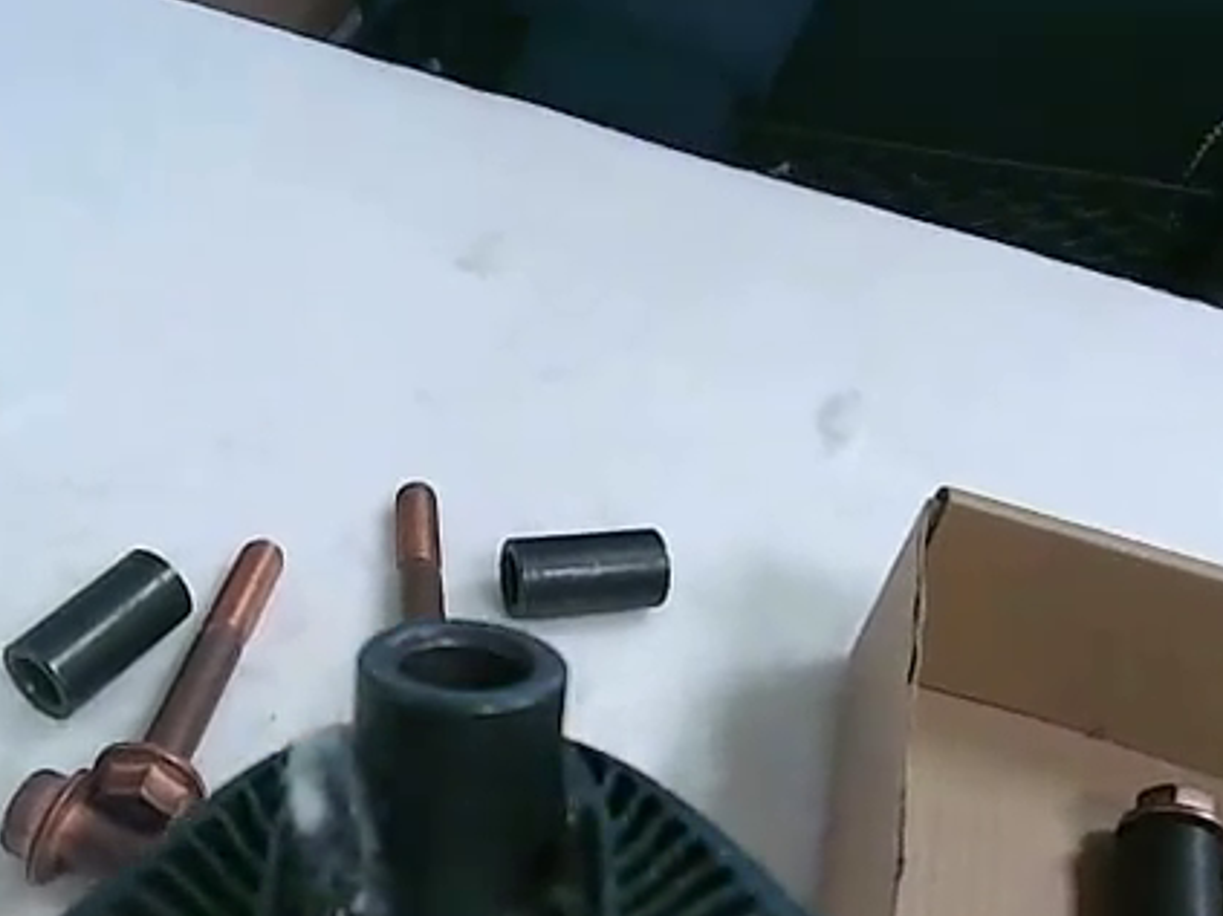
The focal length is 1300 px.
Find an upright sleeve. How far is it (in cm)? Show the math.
Position in the image: (446, 868)
Edge pixels: (359, 836), (565, 836)
Size in the image = 565 - 359 = 206 px
True size ~ 1.9 cm
Depth = focal length * true size / size in the image = 1300 * 1.9 / 206 = 12.0 cm
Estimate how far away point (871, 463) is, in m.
0.37
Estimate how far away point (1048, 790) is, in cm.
28.5
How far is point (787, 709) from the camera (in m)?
0.29
